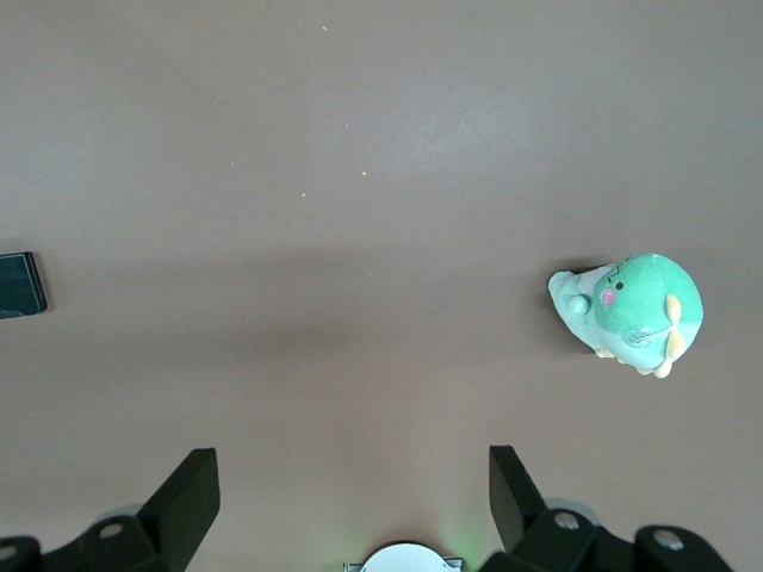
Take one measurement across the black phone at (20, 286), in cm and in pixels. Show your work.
Physical size ≈ 8.5 cm
Opposite edges: (16, 253), (24, 315)
Apparent size = √((24 - 16)² + (315 - 253)²) = 63 px
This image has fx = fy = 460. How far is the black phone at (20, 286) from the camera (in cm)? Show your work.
Distance from the camera = focal length · physical size / apparent size = 460 · 8.5 / 63 = 62.1 cm
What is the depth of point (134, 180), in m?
0.593
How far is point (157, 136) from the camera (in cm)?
58.1
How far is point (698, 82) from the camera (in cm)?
57.2
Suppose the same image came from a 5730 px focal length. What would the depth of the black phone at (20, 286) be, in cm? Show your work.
Distance from the camera = focal length · physical size / apparent size = 5730 · 8.5 / 63 = 773.1 cm
